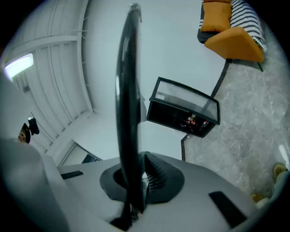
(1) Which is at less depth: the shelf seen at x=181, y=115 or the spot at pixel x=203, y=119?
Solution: Closer: the spot at pixel x=203, y=119
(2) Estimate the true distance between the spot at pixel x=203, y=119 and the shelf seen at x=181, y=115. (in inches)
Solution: Best guess: 15.1 inches.
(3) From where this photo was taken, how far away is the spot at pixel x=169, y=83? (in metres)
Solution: I'd say 0.870 metres.
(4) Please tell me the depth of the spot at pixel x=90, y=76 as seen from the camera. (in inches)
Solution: It's 48.6 inches away.
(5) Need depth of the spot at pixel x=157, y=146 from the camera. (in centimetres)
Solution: It's about 145.0 centimetres away.
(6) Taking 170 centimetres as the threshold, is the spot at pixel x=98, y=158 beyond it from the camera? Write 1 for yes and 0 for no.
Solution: 0
